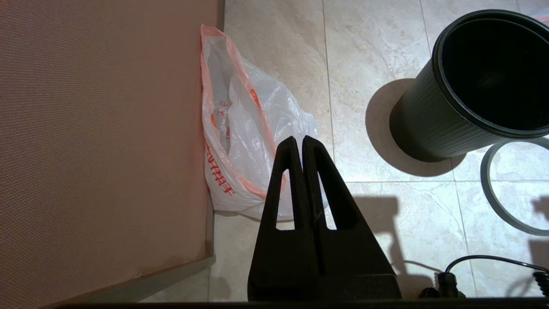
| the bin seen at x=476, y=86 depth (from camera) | 66.8cm. |
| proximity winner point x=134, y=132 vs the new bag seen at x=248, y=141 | Point x=134, y=132. |
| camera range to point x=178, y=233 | 41.3cm. |
